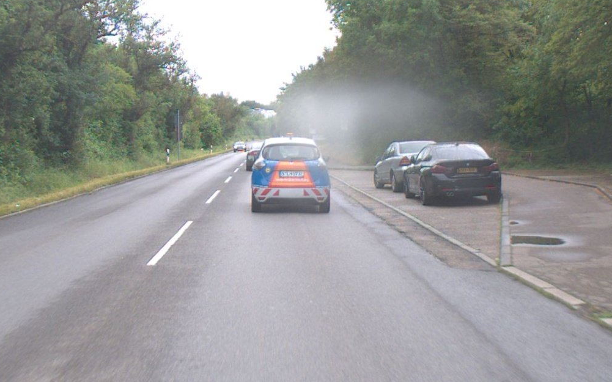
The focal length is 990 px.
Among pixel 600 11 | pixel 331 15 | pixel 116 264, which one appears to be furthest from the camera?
pixel 331 15

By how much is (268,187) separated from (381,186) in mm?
12217

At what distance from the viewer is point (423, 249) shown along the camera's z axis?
14.4 meters

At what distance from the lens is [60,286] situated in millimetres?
10648

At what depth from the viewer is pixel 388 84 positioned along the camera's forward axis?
59882 mm

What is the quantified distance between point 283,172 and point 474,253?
695 centimetres

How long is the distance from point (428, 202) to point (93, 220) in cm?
791

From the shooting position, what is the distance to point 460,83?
52842 millimetres

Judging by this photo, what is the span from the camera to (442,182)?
22660 mm

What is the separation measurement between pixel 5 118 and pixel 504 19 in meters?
28.6

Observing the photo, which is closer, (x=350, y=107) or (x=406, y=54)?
(x=406, y=54)

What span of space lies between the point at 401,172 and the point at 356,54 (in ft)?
92.6

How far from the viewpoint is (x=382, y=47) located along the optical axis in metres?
54.3

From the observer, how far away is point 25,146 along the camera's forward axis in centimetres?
3404

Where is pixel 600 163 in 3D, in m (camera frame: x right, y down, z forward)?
(14.40, -1.29, 48.66)

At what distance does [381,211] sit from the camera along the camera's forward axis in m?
21.9

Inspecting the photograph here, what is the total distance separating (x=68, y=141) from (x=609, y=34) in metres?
23.3

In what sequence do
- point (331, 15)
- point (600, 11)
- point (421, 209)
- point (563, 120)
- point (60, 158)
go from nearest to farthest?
point (421, 209)
point (600, 11)
point (60, 158)
point (563, 120)
point (331, 15)

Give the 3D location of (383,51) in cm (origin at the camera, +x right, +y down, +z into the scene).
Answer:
(410, -705, 5191)

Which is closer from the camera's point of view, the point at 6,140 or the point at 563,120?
the point at 6,140

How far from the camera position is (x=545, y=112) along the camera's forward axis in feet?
159

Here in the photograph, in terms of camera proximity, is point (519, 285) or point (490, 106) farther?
point (490, 106)

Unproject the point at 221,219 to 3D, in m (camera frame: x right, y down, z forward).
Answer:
(-1.64, 0.53, 19.22)
